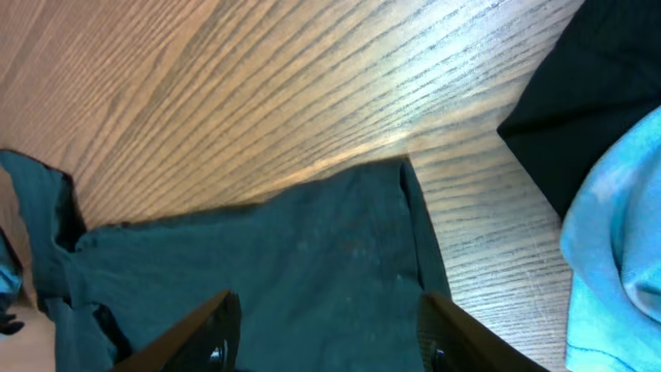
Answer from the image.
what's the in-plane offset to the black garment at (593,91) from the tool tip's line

10.8 centimeters to the right and 5.0 centimeters up to line up with the black garment at (593,91).

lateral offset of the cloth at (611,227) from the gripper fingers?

Should be 12.2 centimeters to the right.

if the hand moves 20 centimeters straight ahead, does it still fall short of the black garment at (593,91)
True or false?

false

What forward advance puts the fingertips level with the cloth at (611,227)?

The cloth at (611,227): 5.1 centimeters.

